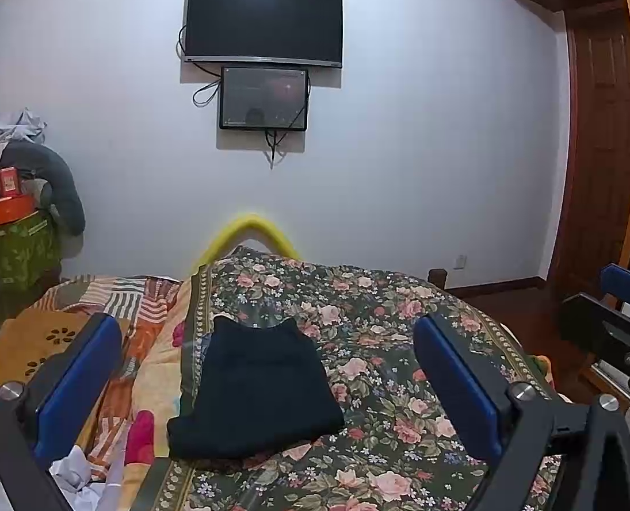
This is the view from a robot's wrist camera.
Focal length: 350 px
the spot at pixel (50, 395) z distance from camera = 0.2 ft
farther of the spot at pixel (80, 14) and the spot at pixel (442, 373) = The spot at pixel (80, 14)
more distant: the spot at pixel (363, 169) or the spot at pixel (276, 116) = The spot at pixel (363, 169)
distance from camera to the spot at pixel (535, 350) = 5.1 ft
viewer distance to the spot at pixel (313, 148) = 5.3 ft
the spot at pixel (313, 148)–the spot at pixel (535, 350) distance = 5.1 ft
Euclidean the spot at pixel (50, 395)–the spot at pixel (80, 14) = 6.1 ft
